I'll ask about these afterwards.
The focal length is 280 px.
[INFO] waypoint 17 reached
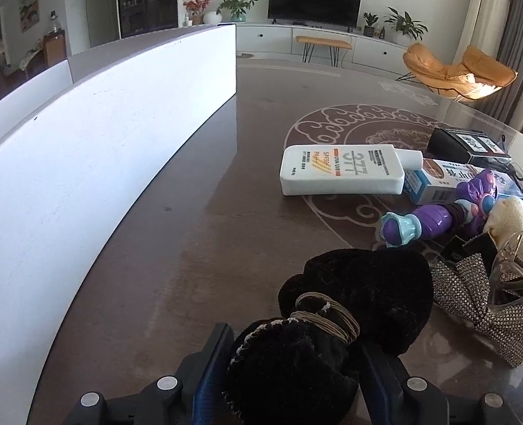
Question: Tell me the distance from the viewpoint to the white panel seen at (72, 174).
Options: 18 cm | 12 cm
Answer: 12 cm

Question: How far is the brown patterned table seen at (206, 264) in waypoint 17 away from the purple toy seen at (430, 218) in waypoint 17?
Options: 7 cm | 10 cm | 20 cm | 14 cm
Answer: 14 cm

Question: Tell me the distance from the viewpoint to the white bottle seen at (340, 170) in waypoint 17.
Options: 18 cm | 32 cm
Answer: 18 cm

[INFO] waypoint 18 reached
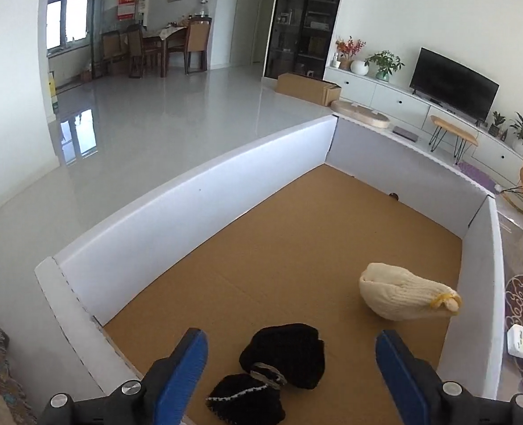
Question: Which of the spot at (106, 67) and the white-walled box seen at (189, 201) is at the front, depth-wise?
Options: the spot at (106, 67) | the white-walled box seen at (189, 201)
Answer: the white-walled box seen at (189, 201)

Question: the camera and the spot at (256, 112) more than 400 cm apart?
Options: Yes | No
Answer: No

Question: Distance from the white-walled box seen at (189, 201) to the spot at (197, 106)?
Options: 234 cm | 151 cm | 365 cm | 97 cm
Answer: 234 cm

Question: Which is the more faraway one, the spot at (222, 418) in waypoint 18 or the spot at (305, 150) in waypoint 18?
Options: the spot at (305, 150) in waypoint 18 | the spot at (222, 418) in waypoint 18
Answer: the spot at (305, 150) in waypoint 18

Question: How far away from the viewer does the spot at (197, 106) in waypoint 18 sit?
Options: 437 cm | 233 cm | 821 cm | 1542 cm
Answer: 233 cm

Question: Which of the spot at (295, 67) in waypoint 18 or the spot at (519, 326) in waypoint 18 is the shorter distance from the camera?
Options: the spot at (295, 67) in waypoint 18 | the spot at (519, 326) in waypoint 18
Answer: the spot at (519, 326) in waypoint 18

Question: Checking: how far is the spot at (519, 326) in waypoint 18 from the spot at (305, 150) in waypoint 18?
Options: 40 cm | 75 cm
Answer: 40 cm

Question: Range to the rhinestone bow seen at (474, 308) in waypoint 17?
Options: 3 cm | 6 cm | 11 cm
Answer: 11 cm

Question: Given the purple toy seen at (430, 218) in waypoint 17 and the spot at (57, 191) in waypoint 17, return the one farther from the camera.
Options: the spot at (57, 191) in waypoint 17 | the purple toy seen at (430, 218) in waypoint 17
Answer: the purple toy seen at (430, 218) in waypoint 17

